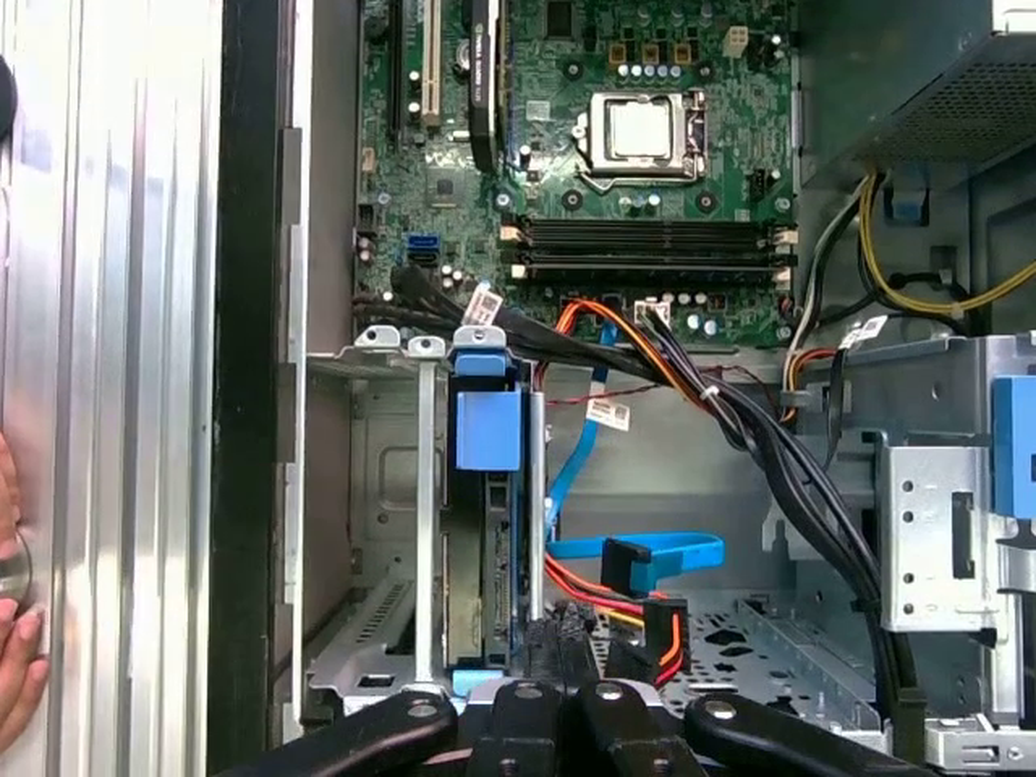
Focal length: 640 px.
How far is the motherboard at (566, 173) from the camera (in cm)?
36.0
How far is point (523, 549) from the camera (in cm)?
22.6
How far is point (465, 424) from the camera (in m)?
0.214
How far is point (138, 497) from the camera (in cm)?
37.1
